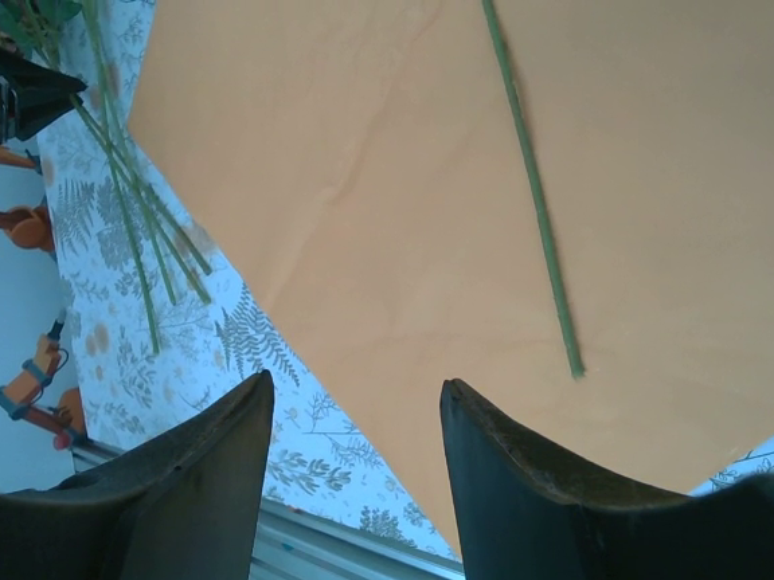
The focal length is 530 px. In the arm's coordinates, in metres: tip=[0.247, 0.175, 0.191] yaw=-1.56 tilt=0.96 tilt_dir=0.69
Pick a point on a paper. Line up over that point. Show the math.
Paper: pixel (336, 137)
Going straight down, the gripper lands at: (581, 312)
Error right in the image ≈ -0.174 m
Error up in the image ≈ 0.106 m
Image right, in the arm's axes = (cos(yaw), sin(yaw)) = (cos(-1.56), sin(-1.56)) = (0.011, -1.000)
Image up, in the arm's axes = (-sin(yaw), cos(yaw)) = (1.000, 0.011)
Move = error right * image right + error up * image up = -0.174 * (0.011, -1.000) + 0.106 * (1.000, 0.011) = (0.104, 0.175) m
Target = tip + move = (0.247, 0.175) + (0.104, 0.175) = (0.351, 0.350) m
Length of the move = sqrt(0.104^2 + 0.175^2) = 0.204 m
Lined up before the move (within 0.02 m)? 0.204 >= 0.02, so no
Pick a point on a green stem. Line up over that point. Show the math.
Green stem: pixel (503, 57)
Going straight down, the gripper lands at: (581, 312)
Error right in the image ≈ -0.049 m
Error up in the image ≈ 0.135 m
Image right, in the arm's axes = (cos(yaw), sin(yaw)) = (cos(-1.56), sin(-1.56)) = (0.011, -1.000)
Image up, in the arm's axes = (-sin(yaw), cos(yaw)) = (1.000, 0.011)
Move = error right * image right + error up * image up = -0.049 * (0.011, -1.000) + 0.135 * (1.000, 0.011) = (0.134, 0.050) m
Target = tip + move = (0.247, 0.175) + (0.134, 0.050) = (0.381, 0.225) m
Length of the move = sqrt(0.134^2 + 0.050^2) = 0.143 m
Lined up before the move (within 0.02 m)? 0.143 >= 0.02, so no
